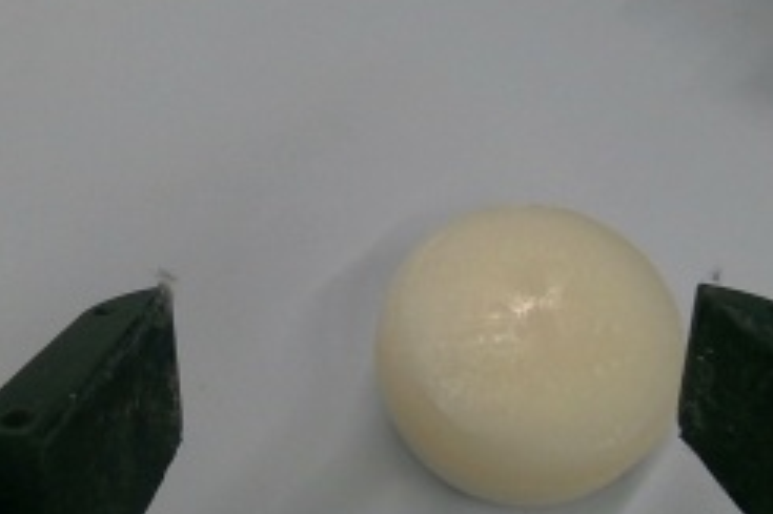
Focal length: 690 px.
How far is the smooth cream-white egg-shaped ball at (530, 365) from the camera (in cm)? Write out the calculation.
Actual span ≈ 6.6 cm
Edges: (530, 206), (530, 502)
Span in pixels = 502 − 206 = 296 px
Distance from the camera = focal length × actual span / span in pixels = 690 × 6.6 / 296 = 15.4 cm
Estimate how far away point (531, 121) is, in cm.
22.0
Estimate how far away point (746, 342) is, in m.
0.084
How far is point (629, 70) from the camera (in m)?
0.232
